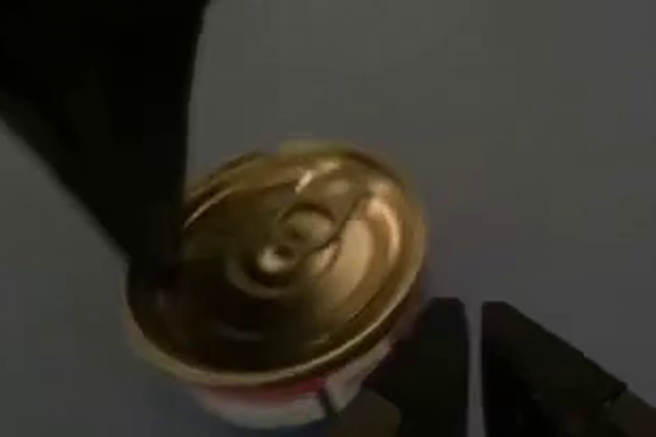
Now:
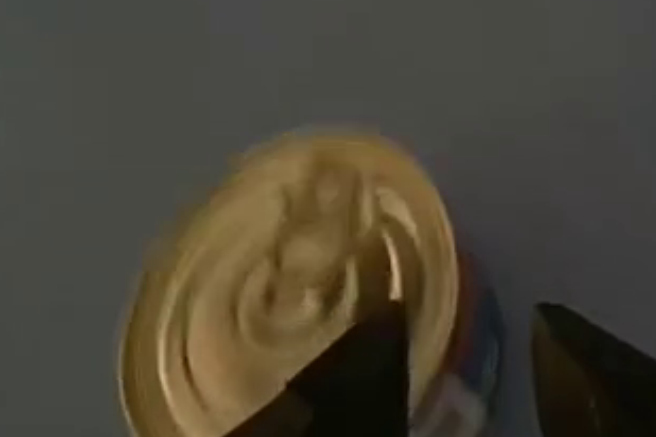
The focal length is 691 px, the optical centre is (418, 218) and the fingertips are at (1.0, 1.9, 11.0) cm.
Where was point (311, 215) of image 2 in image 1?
[315, 201]
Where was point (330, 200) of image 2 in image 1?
[336, 194]
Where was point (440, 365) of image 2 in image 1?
[373, 333]
